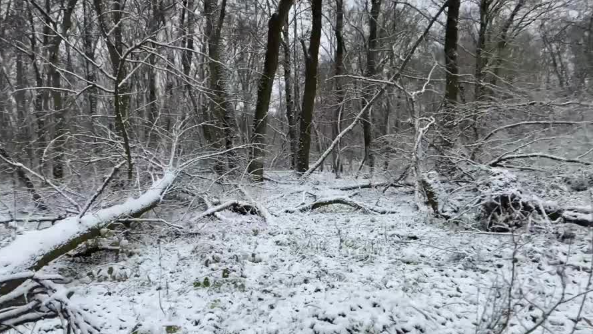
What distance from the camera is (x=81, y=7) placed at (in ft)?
38.5

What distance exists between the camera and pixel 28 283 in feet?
8.11

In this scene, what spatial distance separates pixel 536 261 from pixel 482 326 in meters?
1.69

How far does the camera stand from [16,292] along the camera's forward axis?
86.9 inches

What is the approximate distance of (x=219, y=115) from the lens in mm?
8823

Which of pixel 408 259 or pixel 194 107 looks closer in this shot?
pixel 408 259

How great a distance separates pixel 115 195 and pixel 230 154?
2.90 meters

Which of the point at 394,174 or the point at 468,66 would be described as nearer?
the point at 394,174

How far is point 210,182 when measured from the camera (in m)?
7.20

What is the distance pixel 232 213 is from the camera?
720 centimetres

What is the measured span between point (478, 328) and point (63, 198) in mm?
6053

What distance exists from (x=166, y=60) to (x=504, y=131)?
639 cm

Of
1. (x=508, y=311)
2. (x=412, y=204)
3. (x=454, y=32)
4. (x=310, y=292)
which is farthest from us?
(x=454, y=32)

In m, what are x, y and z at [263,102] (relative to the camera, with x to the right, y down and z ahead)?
(-0.88, -1.71, 9.79)

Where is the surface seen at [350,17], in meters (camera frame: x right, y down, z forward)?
(2.50, -6.99, 17.37)

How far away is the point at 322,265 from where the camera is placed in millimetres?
4731

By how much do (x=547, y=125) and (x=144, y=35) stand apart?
8478 mm

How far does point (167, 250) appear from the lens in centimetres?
543

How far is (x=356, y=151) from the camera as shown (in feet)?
61.1

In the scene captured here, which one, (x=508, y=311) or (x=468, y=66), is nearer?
(x=508, y=311)

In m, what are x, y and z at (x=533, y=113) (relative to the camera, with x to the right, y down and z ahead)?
(4.39, -1.00, 6.98)

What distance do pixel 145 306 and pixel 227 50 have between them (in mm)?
8960

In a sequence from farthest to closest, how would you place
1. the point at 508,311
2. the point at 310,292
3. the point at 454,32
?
1. the point at 454,32
2. the point at 310,292
3. the point at 508,311
